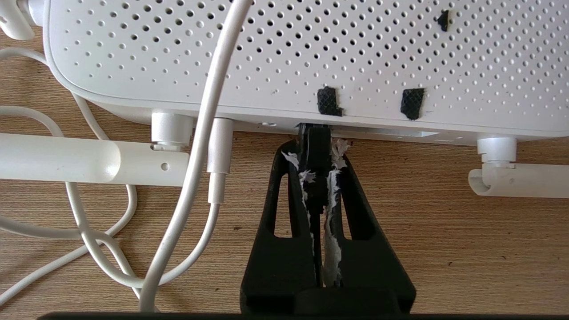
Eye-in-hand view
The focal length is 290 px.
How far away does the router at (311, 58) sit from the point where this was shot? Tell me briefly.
From the lens, the router at (311, 58) is about 10.1 cm away.

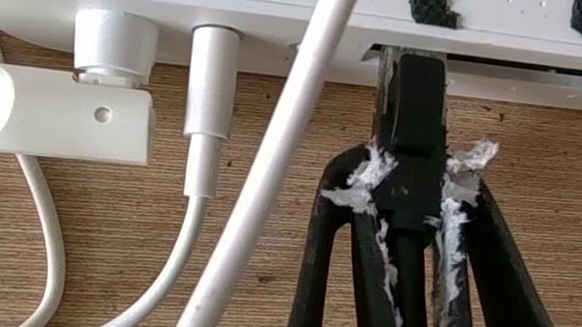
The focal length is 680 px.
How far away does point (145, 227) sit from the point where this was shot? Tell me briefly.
From the lens, point (145, 227) is about 14.8 cm away.

